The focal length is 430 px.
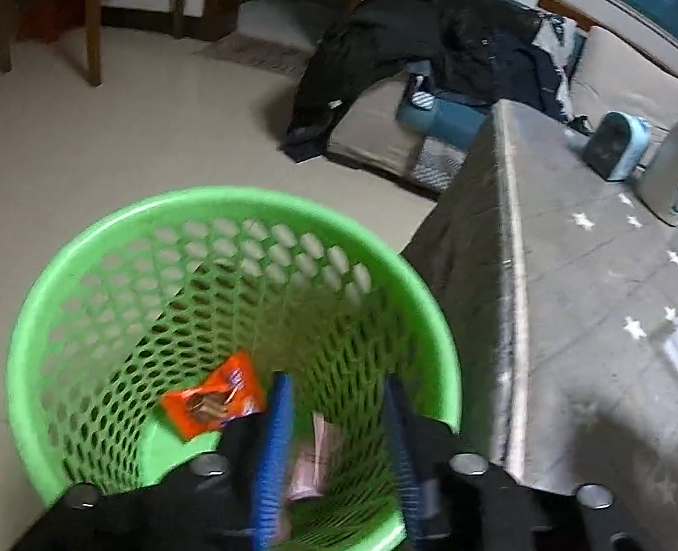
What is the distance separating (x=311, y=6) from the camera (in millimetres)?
2877

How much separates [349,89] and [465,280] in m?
1.01

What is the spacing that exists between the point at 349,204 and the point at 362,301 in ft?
3.44

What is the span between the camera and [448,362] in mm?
250

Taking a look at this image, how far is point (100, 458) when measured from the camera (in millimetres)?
257

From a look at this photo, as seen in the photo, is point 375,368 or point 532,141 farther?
point 532,141

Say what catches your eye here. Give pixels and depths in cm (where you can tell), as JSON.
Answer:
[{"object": "orange wrapper", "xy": [212, 396], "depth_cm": 39.0}, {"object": "green mesh trash basket", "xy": [71, 320]}, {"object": "pink wrapper", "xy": [313, 458]}]

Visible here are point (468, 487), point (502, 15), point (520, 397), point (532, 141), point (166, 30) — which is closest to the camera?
point (468, 487)

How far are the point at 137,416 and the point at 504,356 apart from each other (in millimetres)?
334

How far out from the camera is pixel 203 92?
1648 millimetres

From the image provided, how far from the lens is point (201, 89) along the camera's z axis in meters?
1.66

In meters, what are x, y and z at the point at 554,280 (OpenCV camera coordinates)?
(0.161, 0.004, 0.290)

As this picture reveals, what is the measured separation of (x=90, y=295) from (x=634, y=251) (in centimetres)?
48.1

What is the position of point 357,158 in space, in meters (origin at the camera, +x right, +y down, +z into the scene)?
(0.065, -0.396, 1.406)

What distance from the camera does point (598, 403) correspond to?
22.4cm

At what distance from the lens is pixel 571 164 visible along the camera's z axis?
0.44m

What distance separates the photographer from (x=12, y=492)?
0.58m
